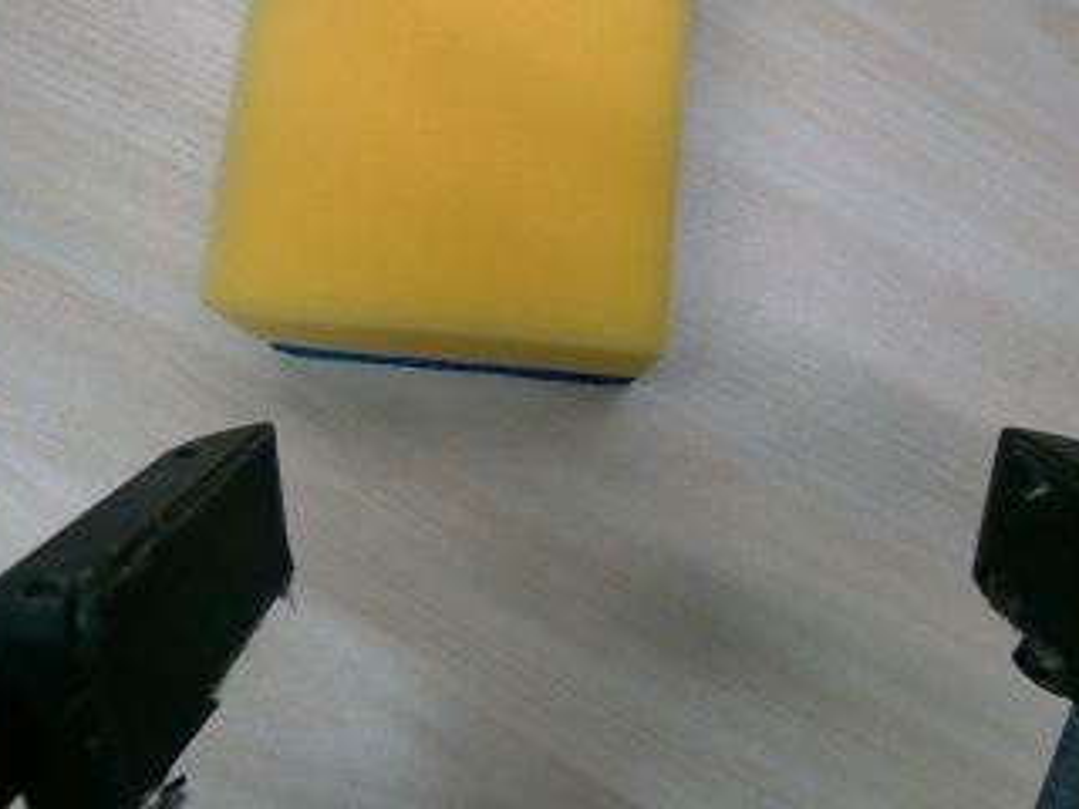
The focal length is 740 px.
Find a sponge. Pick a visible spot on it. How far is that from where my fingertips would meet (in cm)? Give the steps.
Where the fingertips would meet: pixel (619, 446), depth ≈ 11.2 cm
Sponge: pixel (440, 230), depth ≈ 10.6 cm
Ahead = object depth − fingertip depth = 10.6 − 11.2 = -0.6 cm
Right of the fingertips ≈ -2.6 cm
Down from the fingertips ≈ -3.1 cm
Distance = √(ahead² + right² + down²) = √((-0.6)² + (-2.6)² + (-3.1)²) = 4.1 cm
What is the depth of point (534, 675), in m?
0.132
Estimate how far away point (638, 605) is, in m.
0.135
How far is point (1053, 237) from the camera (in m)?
0.150
